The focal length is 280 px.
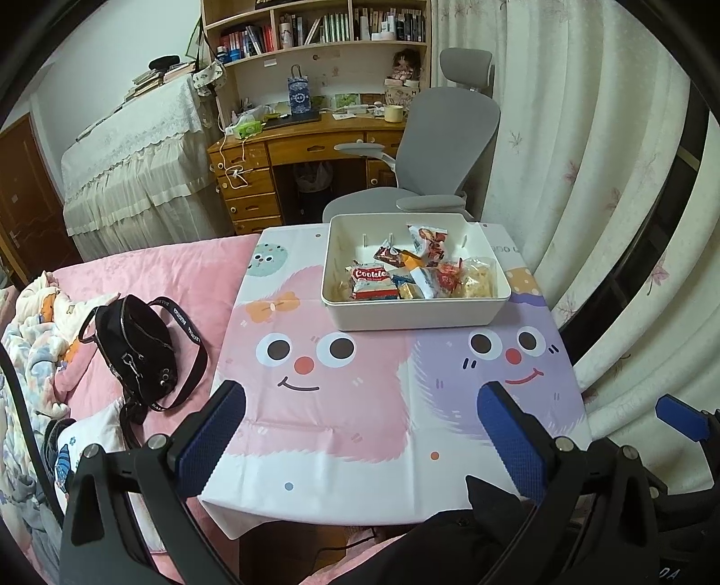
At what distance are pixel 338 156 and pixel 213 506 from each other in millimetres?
1406

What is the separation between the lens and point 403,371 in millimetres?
434

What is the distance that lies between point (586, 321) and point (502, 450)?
1.707 ft

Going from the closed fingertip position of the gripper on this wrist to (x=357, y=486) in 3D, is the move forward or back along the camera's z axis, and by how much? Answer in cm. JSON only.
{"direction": "forward", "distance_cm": 19.4}

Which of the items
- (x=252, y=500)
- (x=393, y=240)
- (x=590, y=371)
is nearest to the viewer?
(x=252, y=500)

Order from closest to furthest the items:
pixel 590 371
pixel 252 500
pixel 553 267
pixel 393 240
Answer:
pixel 252 500 < pixel 590 371 < pixel 553 267 < pixel 393 240

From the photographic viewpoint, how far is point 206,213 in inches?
54.34

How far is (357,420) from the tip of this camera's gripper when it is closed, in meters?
0.290

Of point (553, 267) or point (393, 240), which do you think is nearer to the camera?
point (553, 267)

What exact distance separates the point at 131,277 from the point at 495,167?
4.355 feet

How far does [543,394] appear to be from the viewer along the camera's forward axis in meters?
0.381

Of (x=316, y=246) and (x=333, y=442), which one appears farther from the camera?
(x=316, y=246)

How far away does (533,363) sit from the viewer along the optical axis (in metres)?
0.420

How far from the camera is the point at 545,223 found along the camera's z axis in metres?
0.497

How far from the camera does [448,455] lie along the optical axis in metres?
0.343

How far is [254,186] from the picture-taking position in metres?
1.341

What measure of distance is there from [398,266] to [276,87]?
160.1 cm

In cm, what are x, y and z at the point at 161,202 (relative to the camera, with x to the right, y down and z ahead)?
(-114.7, -59.8, 122.9)

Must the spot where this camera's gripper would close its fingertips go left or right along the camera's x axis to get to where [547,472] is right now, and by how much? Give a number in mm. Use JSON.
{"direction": "right", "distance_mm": 55}

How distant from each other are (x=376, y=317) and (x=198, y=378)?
45.1 cm

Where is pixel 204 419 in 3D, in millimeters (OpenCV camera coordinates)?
(-53, 39, 80)

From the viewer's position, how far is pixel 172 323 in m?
0.689

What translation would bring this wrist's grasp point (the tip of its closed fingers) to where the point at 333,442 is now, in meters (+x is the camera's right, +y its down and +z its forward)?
(-0.036, 0.164, 0.237)

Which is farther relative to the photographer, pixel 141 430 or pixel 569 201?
pixel 141 430

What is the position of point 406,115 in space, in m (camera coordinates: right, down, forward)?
(0.245, -0.970, 1.162)

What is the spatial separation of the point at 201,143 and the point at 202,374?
4.349 ft

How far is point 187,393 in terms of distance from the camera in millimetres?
536
